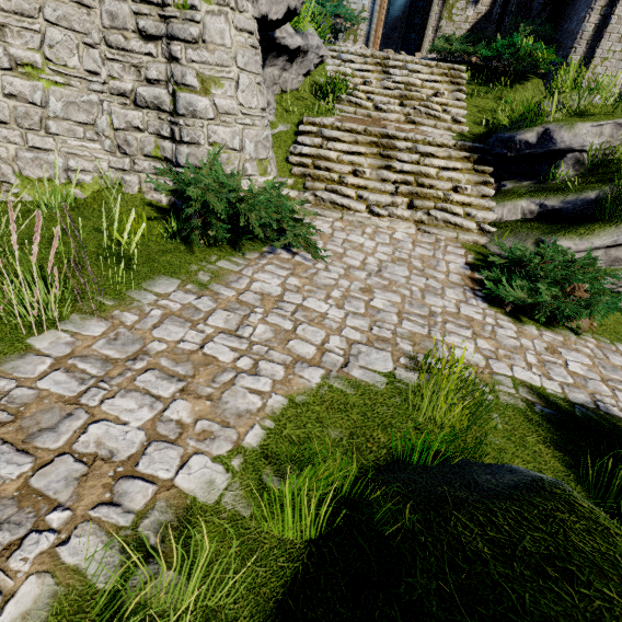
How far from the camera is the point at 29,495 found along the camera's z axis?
203cm

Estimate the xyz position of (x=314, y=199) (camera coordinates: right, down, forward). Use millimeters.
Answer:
(85, -2434, 7841)

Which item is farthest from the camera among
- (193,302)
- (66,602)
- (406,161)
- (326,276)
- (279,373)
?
(406,161)

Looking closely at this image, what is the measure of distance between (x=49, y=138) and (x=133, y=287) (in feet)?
13.0

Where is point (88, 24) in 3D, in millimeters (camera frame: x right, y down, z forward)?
(-3494, -4476, 5714)

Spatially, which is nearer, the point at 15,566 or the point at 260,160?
the point at 15,566

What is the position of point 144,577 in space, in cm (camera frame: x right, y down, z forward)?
(-92, 147, 187)

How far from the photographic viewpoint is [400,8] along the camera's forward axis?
18066 mm

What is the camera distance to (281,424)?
9.76 feet

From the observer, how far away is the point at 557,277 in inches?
227

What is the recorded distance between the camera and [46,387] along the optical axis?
277 cm

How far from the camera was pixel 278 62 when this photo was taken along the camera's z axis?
9066 millimetres

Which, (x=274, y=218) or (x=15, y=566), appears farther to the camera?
(x=274, y=218)

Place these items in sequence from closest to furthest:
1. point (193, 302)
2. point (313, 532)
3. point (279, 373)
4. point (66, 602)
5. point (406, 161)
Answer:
1. point (66, 602)
2. point (313, 532)
3. point (279, 373)
4. point (193, 302)
5. point (406, 161)

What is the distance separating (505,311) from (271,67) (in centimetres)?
809

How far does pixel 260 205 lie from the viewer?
5.10 m

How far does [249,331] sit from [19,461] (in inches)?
86.7

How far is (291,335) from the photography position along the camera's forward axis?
4.02 m

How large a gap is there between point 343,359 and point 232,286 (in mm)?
1847

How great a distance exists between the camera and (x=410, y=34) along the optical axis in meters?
18.7

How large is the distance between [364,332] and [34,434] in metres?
3.31

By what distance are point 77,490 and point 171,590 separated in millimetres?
858

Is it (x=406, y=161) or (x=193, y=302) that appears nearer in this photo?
(x=193, y=302)
